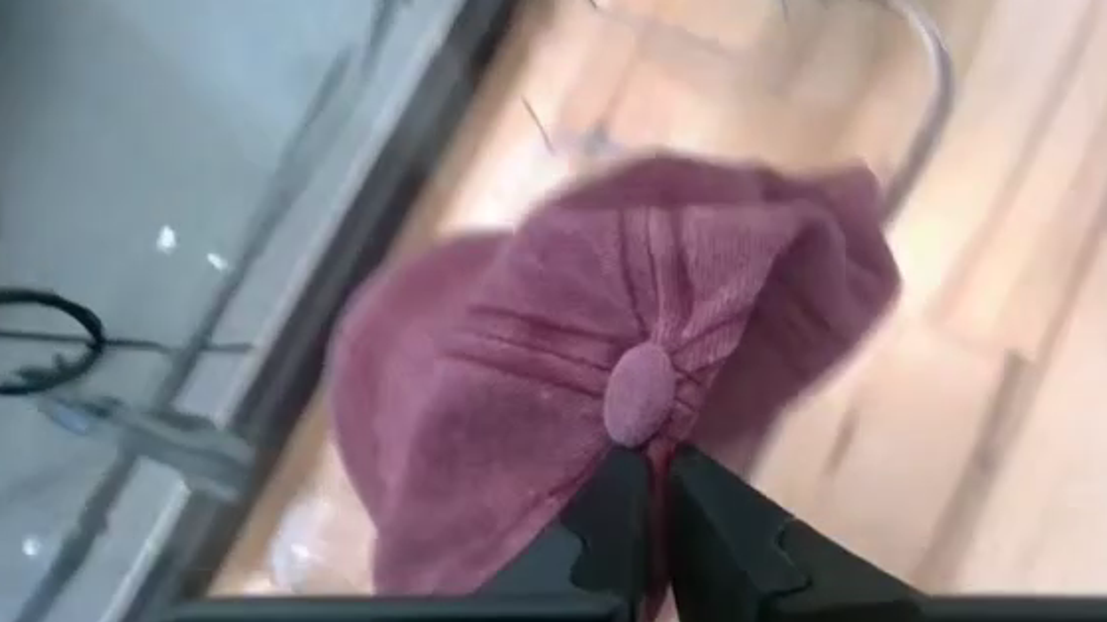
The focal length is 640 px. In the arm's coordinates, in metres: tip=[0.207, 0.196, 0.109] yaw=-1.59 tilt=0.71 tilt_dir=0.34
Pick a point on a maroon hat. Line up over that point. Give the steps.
Maroon hat: pixel (610, 397)
Going straight down, the gripper lands at: (730, 520)
Error right in the picture ≈ -0.004 m
Error up in the picture ≈ 0.011 m
Picture right, in the arm's axes = (cos(yaw), sin(yaw)) = (cos(-1.59), sin(-1.59)) = (-0.019, -1.000)
Picture up, in the arm's axes = (-sin(yaw), cos(yaw)) = (1.000, -0.019)
Move = error right × picture right + error up × picture up = -0.004 × (-0.019, -1.000) + 0.011 × (1.000, -0.019) = (0.011, 0.004) m
New position = tip + move = (0.207, 0.196) + (0.011, 0.004) = (0.218, 0.200) m
Distance to move = √(0.011² + 0.004²) = 0.012 m
Lined up before moving (within 0.02 m)? 0.012 < 0.02, so yes
